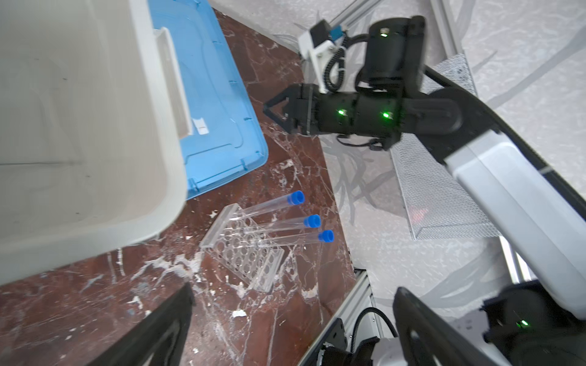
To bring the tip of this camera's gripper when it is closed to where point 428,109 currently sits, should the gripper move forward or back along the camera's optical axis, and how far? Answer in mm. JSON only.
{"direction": "forward", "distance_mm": 122}

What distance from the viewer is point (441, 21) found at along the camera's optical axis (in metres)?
0.473

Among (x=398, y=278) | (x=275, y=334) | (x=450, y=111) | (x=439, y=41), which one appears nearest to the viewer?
(x=450, y=111)

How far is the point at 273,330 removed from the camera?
380 mm

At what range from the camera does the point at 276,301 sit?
0.399m

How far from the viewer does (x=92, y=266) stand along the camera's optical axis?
0.225m

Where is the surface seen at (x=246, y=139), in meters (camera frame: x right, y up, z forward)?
(-0.092, 0.081, 0.421)

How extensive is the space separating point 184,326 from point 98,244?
66 mm

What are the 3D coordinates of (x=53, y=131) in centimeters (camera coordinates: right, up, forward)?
(-25.6, 5.1, 22.0)

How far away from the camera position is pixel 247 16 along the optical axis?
531mm

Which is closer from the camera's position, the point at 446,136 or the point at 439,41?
the point at 446,136

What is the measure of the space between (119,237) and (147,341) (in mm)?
72

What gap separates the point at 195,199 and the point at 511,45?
686mm

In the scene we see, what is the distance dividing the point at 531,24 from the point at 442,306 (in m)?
0.637

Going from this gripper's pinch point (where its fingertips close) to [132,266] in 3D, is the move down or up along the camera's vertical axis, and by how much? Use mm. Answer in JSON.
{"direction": "down", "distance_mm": 45}

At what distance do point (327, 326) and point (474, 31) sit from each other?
0.717 m

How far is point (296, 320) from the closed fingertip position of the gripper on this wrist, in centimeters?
39.8

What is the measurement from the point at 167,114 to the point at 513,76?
0.648m

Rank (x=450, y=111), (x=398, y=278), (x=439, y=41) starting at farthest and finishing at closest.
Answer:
(x=398, y=278)
(x=439, y=41)
(x=450, y=111)

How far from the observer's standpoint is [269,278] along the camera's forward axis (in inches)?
13.91

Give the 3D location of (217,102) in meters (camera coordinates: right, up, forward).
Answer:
(-0.140, 0.140, 0.385)

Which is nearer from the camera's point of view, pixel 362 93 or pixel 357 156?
pixel 362 93

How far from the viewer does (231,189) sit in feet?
1.241

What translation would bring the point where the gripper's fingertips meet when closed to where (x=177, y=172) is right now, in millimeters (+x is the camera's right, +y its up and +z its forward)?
(-79, 57, 49)

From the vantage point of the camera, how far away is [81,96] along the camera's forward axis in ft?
0.791

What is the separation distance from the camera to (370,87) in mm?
278
